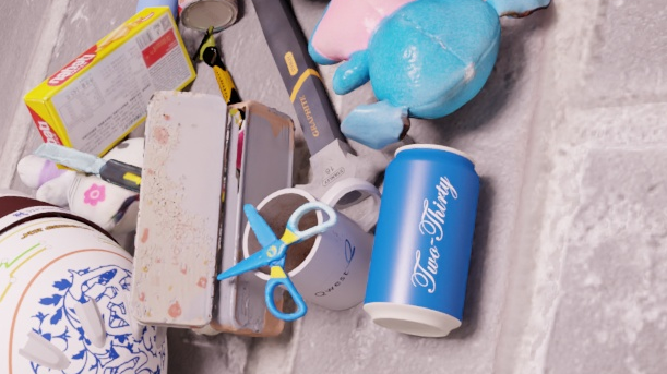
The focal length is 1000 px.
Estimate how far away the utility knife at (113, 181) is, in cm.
100.8
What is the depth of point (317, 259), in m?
0.84
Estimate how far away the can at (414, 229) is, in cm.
82.8
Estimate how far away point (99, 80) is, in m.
1.06
